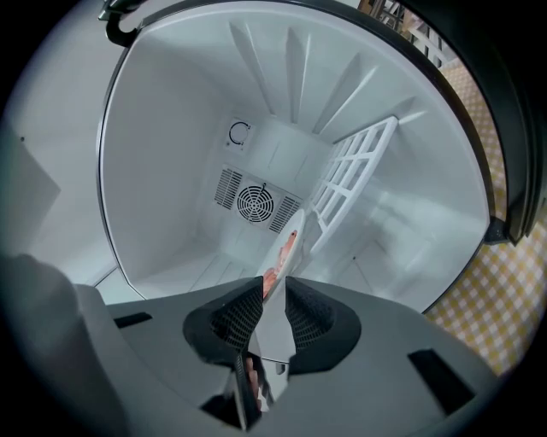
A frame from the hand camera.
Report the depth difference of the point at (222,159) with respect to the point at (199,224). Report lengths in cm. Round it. -7
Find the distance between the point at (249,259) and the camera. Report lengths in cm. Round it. 34
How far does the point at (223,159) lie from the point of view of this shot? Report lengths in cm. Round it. 25
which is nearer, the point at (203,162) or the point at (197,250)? point at (203,162)
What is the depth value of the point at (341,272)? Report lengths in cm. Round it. 27
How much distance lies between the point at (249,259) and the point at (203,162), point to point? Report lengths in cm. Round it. 26
